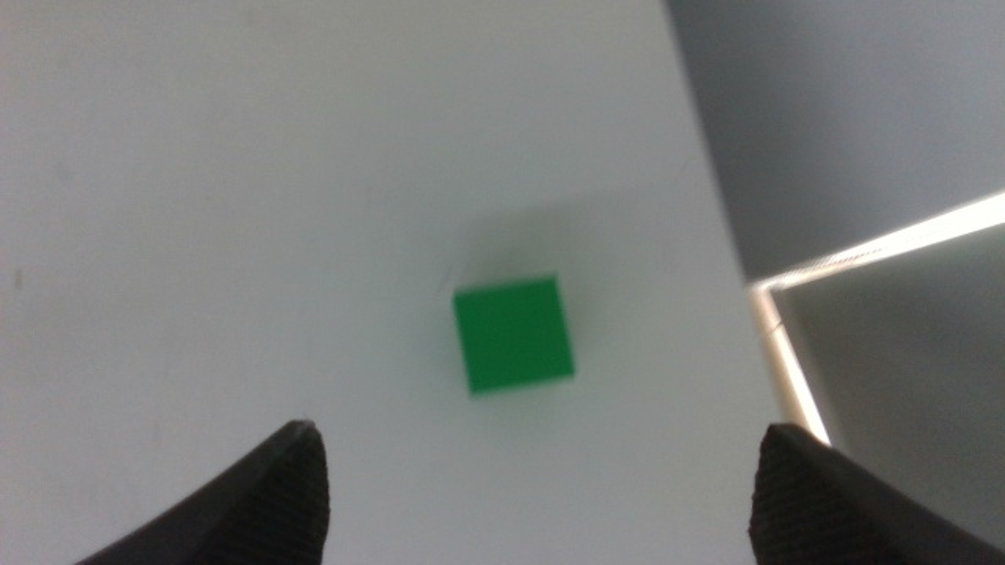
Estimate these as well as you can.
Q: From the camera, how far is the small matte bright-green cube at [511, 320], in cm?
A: The depth is 31.9 centimeters.
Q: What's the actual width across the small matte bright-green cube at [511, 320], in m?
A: 0.047 meters wide.
